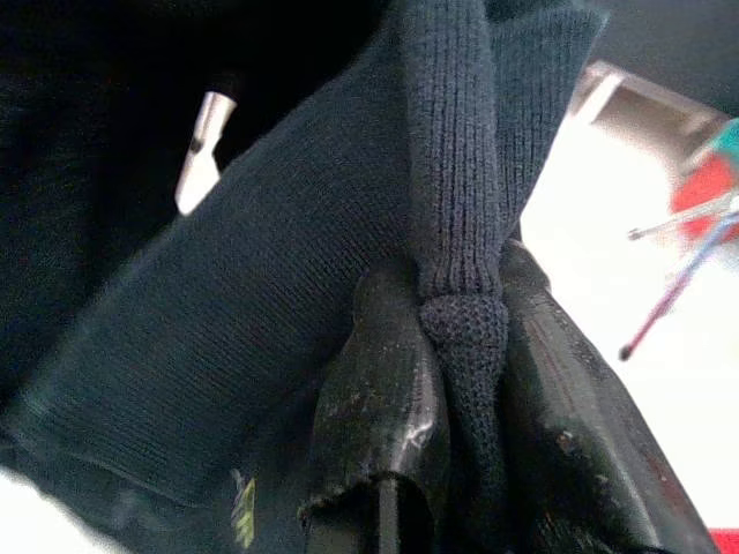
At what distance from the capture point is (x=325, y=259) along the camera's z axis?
101 millimetres

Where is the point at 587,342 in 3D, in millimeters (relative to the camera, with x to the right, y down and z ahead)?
(29, 10, 62)

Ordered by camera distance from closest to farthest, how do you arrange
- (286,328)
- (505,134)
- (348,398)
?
(348,398), (505,134), (286,328)

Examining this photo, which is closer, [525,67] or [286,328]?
[525,67]

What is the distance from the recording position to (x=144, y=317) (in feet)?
0.346

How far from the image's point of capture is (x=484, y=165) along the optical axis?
0.070 metres

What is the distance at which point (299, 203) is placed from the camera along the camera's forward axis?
0.333 feet

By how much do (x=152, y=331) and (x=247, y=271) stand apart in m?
0.026

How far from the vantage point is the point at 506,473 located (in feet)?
0.198

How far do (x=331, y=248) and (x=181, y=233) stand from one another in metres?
0.035

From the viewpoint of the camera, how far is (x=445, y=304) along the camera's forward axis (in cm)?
6.5

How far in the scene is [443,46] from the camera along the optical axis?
0.073 metres

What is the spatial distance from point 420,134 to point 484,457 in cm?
4.8

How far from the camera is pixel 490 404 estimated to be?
0.201 ft

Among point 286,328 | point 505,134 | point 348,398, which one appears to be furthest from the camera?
point 286,328

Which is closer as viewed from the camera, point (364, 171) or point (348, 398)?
point (348, 398)

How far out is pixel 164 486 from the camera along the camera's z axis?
0.112 meters

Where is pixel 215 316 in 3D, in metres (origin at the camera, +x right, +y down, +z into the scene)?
(-0.035, 0.010, 0.104)

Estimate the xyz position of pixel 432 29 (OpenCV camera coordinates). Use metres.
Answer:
(0.010, -0.038, 0.074)

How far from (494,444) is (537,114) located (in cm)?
5.7

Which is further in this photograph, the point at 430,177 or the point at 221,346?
the point at 221,346

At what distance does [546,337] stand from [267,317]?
6.3 cm
